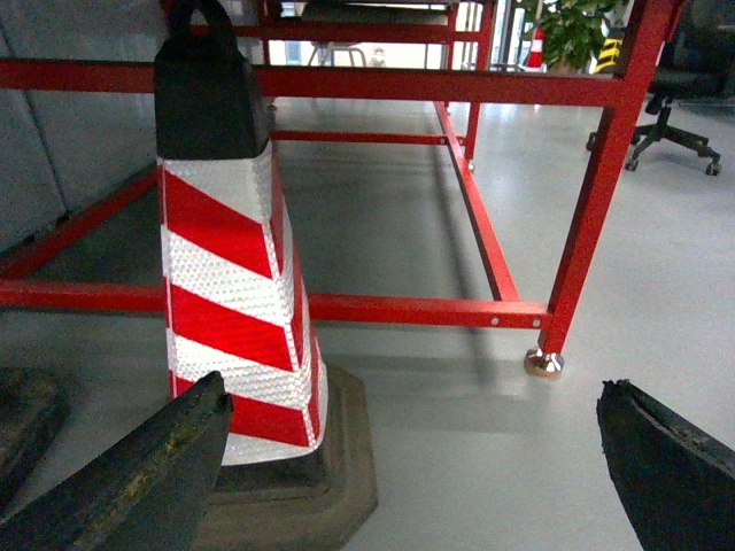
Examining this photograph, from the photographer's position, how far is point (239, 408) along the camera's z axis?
1.926 feet

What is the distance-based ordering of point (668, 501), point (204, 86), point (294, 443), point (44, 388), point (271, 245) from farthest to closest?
1. point (44, 388)
2. point (294, 443)
3. point (271, 245)
4. point (204, 86)
5. point (668, 501)

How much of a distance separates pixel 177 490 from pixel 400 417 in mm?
777

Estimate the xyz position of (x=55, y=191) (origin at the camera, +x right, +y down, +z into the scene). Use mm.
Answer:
(-904, -265, 1286)

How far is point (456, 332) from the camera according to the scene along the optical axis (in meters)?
1.029

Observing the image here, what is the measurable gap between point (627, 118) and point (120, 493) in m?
0.759

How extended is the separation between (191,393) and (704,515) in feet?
0.298

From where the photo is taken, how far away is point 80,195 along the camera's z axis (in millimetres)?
1385

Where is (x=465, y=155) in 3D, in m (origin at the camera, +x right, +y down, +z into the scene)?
(0.377, -0.552, 1.958)

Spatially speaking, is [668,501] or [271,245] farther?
[271,245]

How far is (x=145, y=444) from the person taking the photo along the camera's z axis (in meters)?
0.075

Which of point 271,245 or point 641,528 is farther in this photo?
point 271,245

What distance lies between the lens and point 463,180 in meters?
1.481

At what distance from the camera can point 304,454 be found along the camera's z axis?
2.087 ft

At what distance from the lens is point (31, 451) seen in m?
0.708

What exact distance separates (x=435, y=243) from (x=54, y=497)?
136.9cm

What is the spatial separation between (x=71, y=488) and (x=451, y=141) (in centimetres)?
198.9

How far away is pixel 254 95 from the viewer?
47.3cm

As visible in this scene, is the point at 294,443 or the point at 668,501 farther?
the point at 294,443

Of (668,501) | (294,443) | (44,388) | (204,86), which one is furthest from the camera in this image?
(44,388)

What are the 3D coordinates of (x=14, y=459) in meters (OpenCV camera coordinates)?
(-0.535, 0.258, 0.676)

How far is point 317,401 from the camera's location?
0.652m

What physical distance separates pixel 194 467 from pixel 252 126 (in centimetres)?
43.7
